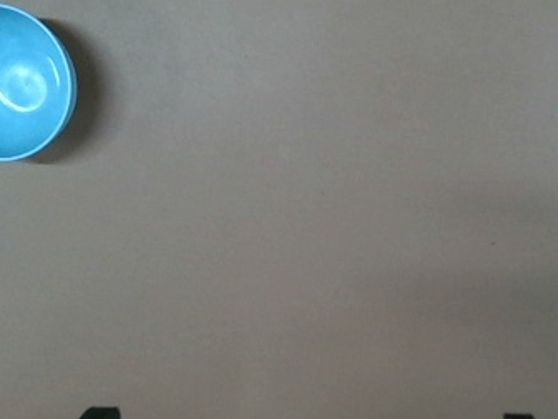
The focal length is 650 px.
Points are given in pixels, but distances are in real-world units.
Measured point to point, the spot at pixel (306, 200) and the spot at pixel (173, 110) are 15.2 centimeters apart.
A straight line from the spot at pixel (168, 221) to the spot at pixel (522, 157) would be 34.8 centimeters long.
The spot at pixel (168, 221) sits 64.2 centimeters from the camera.
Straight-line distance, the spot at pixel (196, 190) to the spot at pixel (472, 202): 26.7 centimeters.
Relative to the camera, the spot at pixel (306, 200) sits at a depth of 62.4 centimeters.
